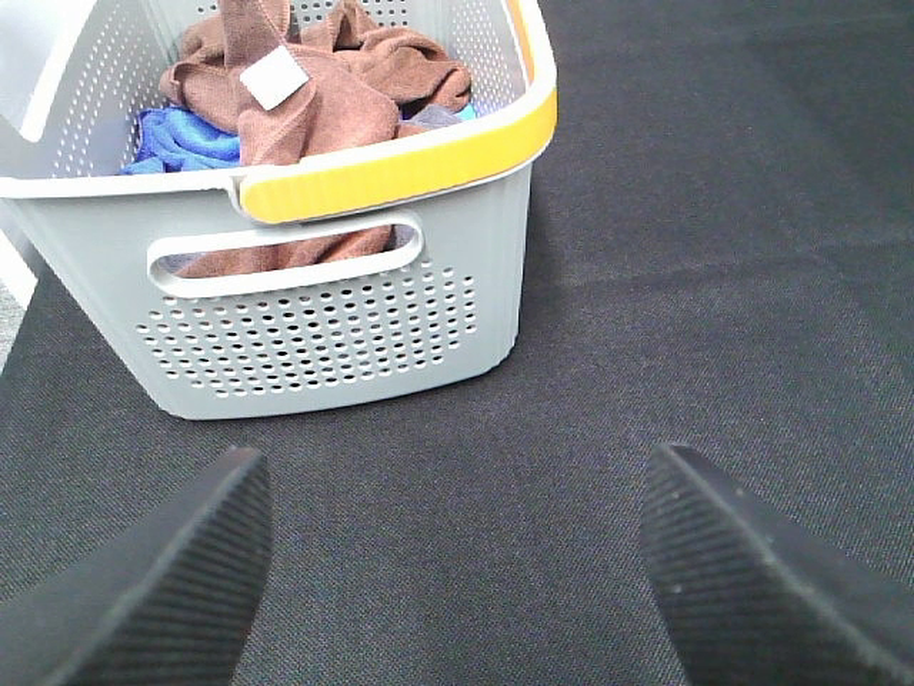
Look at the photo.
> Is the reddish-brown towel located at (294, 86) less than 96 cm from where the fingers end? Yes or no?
Yes.
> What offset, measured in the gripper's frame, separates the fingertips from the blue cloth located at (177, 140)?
18.1 cm to the left, 1.0 cm up and 39.1 cm forward.
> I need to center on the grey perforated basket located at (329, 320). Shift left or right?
Left.
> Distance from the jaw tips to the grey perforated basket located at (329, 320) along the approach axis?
23.3 cm.
